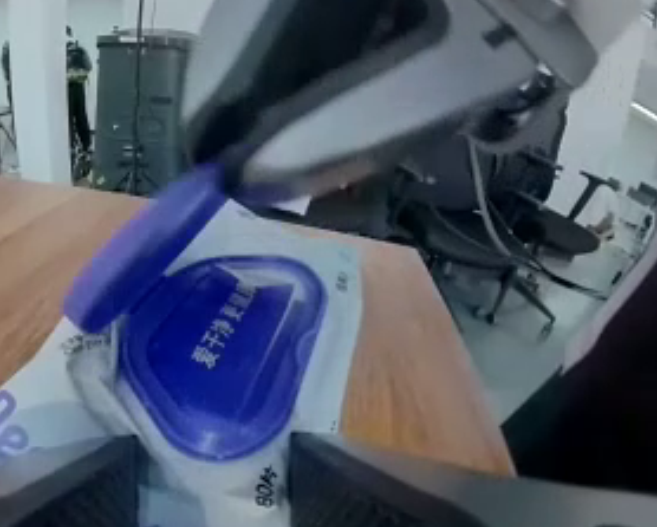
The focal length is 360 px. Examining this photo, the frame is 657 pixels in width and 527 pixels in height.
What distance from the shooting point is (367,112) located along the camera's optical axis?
4.17 inches

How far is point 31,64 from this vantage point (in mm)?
1238

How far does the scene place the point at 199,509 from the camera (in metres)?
0.085

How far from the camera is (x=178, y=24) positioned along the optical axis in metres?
1.862

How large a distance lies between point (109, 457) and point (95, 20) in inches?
162.46

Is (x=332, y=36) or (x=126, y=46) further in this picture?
(x=126, y=46)

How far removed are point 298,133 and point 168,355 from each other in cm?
8.4

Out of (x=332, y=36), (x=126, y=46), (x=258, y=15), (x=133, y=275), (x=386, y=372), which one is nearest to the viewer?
(x=133, y=275)

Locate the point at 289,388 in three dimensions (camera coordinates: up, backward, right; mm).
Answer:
(-44, -121, -12)

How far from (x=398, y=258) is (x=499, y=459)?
174mm

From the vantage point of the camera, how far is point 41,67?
1.257m

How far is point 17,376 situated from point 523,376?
169.8 cm

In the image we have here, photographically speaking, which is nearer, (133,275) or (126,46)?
(133,275)

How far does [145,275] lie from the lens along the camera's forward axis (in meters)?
0.093

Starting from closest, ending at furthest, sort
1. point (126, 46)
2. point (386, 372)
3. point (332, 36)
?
1. point (332, 36)
2. point (386, 372)
3. point (126, 46)

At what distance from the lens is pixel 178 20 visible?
72.73 inches

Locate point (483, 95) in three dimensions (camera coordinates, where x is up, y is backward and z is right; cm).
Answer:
(5.5, -11.7, 5.5)

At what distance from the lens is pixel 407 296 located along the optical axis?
0.796ft

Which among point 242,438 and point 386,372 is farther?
point 386,372

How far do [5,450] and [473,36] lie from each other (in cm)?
21.2

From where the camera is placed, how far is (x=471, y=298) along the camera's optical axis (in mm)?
1876

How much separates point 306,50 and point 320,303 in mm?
109

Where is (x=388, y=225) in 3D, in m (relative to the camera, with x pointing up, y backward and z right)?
(0.153, -1.509, 0.248)
